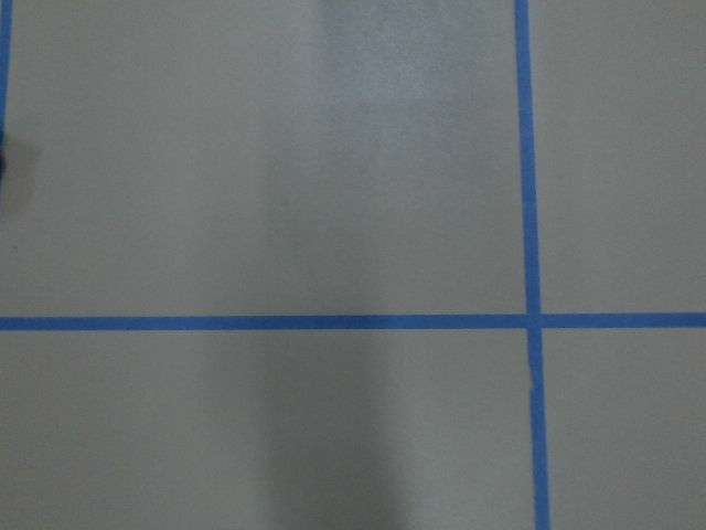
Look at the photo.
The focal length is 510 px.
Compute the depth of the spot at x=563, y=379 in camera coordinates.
roughly 345 millimeters
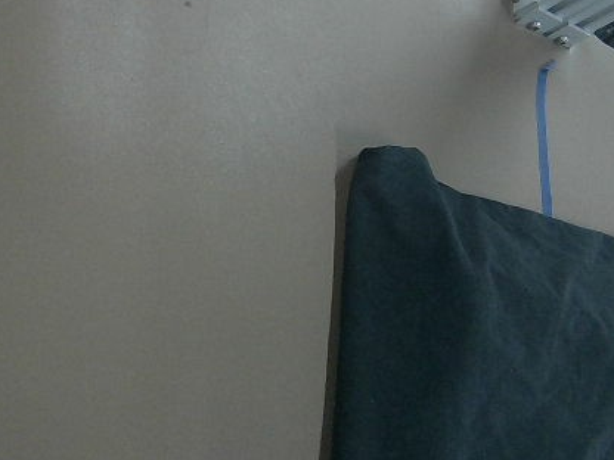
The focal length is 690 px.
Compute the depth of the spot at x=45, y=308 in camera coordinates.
roughly 288 millimeters
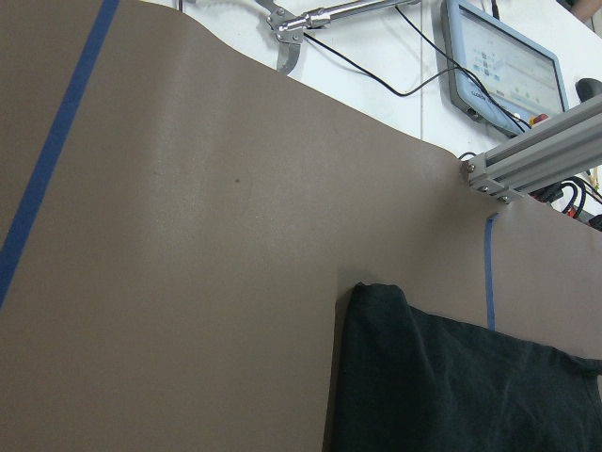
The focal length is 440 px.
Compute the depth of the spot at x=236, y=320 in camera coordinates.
roughly 298 millimeters
